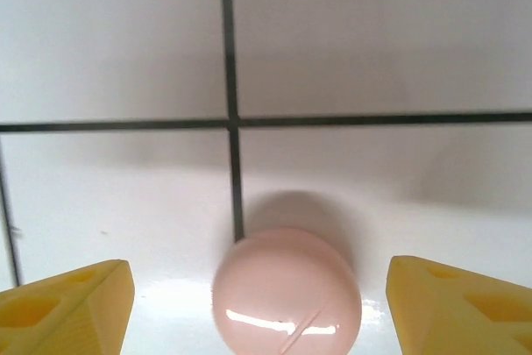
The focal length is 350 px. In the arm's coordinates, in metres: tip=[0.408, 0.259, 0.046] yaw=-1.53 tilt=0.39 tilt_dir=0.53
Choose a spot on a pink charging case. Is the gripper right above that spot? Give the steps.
Pink charging case: pixel (266, 267)
Going straight down, the gripper lands at: (270, 245)
Error right in the image ≈ -0.001 m
Error up in the image ≈ -0.006 m
Image right, in the arm's axes = (cos(yaw), sin(yaw)) = (cos(-1.53), sin(-1.53)) = (0.041, -0.999)
Image up, in the arm's axes = (-sin(yaw), cos(yaw)) = (0.999, 0.041)
Move = error right × image right + error up × image up = -0.001 × (0.041, -0.999) + (-0.006) × (0.999, 0.041) = (-0.006, 0.001) m
Target = tip + move = (0.408, 0.259) + (-0.006, 0.001) = (0.402, 0.260) m
Length of the move = √((-0.006)² + 0.001²) = 0.006 m
Lined up (within 0.02 m)? 0.006 < 0.02, so yes
